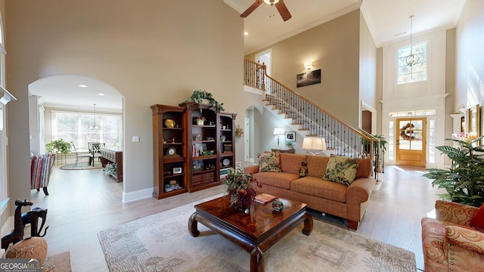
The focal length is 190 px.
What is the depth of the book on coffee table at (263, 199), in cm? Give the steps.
Edge pixels: (255, 197), (273, 200)
Real size ≈ 24.2 cm
Apparent size = √((273 − 255)² + (200 − 197)²) = 18 px
Depth = focal length × real size ÷ apparent size = 190 × 24.2 ÷ 18 = 255.4 cm
